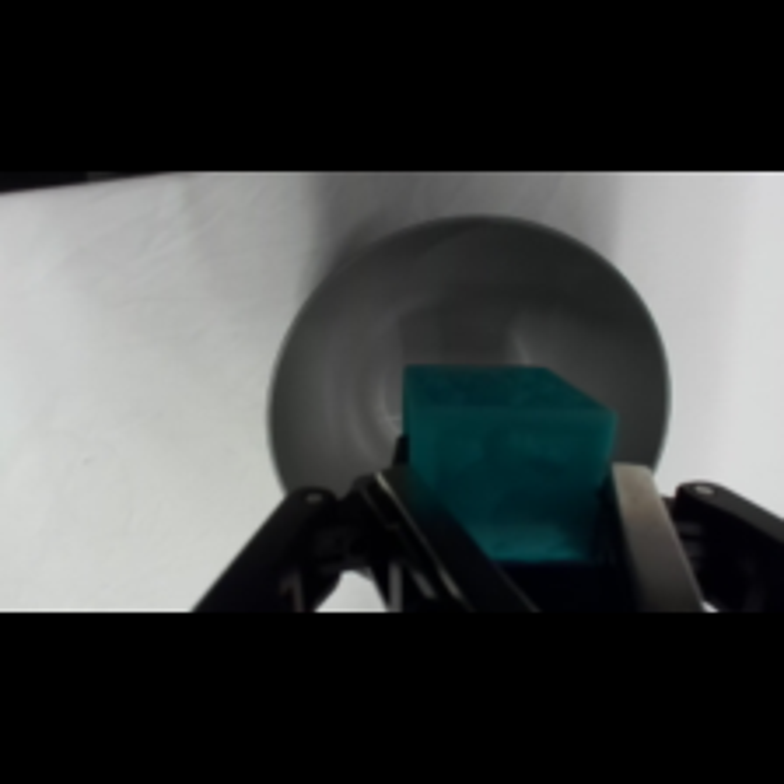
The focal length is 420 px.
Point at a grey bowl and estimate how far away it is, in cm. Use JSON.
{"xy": [467, 288], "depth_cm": 22.5}
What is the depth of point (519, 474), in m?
0.112
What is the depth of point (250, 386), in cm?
24.2
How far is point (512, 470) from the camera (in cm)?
11.2
